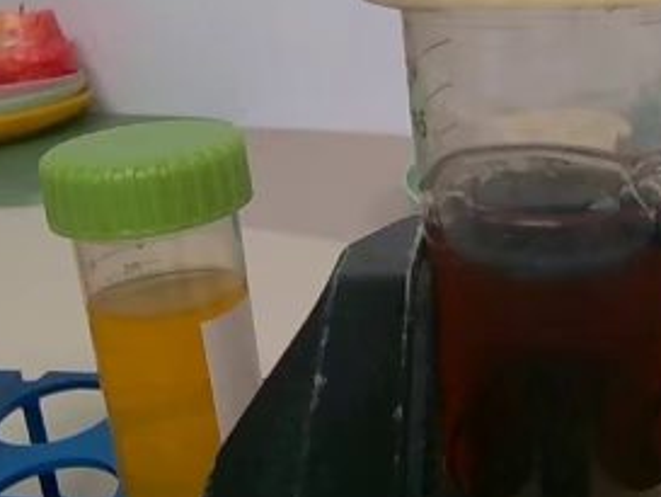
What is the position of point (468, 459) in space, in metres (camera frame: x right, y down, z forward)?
(0.012, 0.019, 0.086)

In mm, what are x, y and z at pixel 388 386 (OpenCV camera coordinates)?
(4, 10, 68)

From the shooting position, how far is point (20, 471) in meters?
0.210

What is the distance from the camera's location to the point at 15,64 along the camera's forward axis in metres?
0.766

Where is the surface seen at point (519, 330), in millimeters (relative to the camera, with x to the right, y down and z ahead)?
(16, 7, 79)

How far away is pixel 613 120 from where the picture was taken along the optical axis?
73 mm

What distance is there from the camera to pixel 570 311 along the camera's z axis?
77mm

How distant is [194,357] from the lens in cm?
16.9

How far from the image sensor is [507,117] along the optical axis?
75 mm

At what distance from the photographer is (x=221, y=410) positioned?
0.174m

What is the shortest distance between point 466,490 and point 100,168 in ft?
0.306

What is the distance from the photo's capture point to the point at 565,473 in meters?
0.082

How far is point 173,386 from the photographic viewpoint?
0.171m
